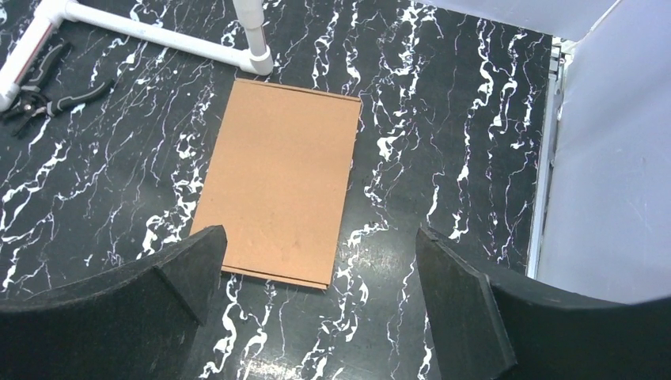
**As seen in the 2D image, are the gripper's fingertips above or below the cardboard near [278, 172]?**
below

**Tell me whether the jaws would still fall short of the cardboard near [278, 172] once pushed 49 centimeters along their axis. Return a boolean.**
false

